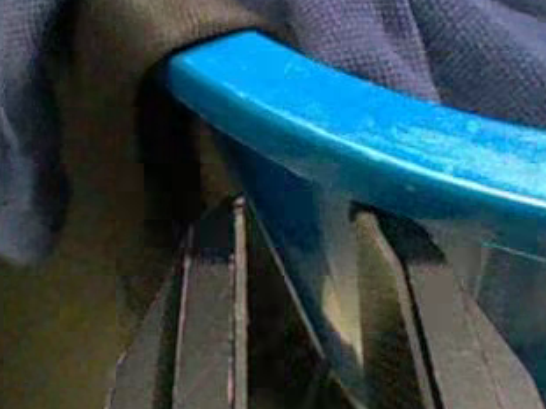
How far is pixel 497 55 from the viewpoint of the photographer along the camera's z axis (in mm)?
115

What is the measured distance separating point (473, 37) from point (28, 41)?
7.4cm

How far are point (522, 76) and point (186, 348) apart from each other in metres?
0.071

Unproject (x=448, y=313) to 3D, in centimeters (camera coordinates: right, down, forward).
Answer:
(2.0, 1.2, 8.4)

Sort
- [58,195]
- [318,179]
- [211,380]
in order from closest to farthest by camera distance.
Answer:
[211,380], [318,179], [58,195]

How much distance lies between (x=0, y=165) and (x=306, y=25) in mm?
89

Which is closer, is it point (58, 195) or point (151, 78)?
point (151, 78)

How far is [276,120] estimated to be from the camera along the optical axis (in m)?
0.092

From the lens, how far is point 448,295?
0.086 metres

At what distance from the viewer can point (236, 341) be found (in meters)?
0.079

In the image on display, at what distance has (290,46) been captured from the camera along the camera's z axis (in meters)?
0.121

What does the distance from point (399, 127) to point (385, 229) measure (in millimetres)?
14

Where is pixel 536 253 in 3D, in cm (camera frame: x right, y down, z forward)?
(3.1, 0.6, 8.7)

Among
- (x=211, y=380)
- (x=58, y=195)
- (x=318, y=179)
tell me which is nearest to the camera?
(x=211, y=380)

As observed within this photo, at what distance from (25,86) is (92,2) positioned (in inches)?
1.02

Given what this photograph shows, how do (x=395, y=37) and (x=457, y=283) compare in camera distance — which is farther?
(x=395, y=37)

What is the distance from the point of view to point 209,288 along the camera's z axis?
86 millimetres

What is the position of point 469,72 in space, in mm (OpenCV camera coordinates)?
(32, -22, 117)

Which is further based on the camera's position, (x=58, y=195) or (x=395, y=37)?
(x=58, y=195)

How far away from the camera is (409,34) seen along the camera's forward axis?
0.117 m

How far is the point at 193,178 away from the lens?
0.132 m

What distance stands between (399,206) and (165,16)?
1.75 inches

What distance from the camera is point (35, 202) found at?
181mm
